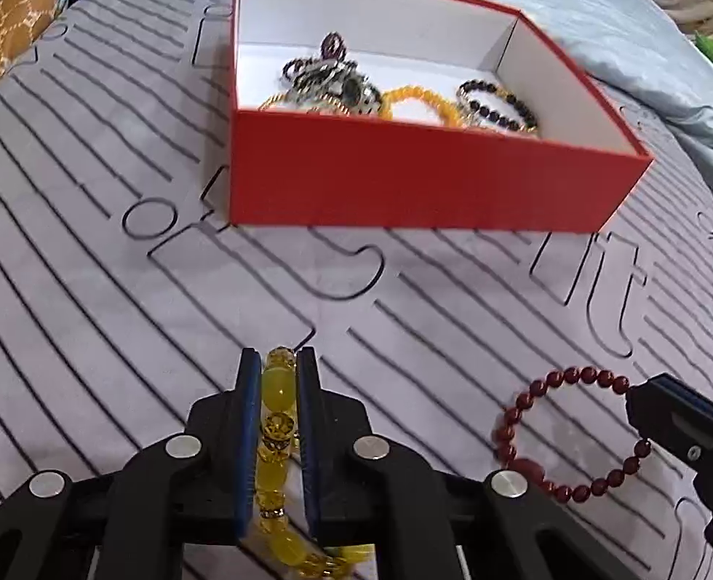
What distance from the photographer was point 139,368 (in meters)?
0.153

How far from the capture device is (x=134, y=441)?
13.9 cm

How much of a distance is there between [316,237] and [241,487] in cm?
14.5

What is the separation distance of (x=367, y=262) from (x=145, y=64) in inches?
8.02

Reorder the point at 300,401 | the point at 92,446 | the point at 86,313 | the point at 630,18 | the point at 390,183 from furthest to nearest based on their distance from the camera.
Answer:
the point at 630,18 > the point at 390,183 > the point at 86,313 > the point at 92,446 > the point at 300,401

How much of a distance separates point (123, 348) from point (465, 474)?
5.62 inches

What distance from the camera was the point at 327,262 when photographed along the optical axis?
0.199 meters

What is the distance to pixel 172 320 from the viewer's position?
0.544 ft

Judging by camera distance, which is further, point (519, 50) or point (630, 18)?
point (630, 18)

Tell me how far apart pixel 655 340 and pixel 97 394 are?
289 mm

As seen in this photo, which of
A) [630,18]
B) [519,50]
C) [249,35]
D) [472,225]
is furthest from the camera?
[630,18]

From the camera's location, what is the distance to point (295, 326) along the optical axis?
0.590ft

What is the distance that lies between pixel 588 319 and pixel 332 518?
0.665 feet

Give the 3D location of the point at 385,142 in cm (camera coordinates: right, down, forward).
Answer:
(1.3, -5.7, 16.7)

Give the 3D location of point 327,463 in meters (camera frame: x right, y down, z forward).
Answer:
(-0.005, 0.033, 0.079)

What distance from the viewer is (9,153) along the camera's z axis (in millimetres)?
182

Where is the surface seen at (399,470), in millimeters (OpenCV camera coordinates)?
(9, 32, 76)

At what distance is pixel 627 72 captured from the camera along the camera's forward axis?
40.3cm

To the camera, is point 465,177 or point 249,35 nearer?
point 465,177

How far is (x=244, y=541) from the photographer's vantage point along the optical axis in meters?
0.133

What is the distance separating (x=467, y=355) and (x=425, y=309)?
28 mm

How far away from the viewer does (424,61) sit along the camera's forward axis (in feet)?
1.057

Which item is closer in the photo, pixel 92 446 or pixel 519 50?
pixel 92 446
